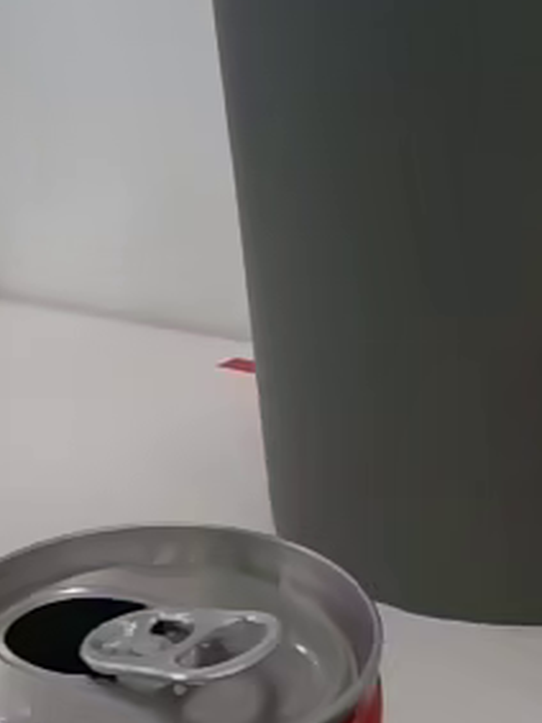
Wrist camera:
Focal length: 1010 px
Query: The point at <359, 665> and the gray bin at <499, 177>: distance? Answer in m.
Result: Best guess: 0.18 m.
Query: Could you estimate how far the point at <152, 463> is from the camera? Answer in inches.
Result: The depth is 17 in.
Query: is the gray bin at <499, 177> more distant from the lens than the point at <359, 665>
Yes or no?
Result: Yes
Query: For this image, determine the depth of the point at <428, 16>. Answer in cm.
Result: Its depth is about 25 cm.
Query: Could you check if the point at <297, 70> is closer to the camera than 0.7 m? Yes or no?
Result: Yes
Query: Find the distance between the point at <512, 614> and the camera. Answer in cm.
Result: I'd estimate 30 cm.
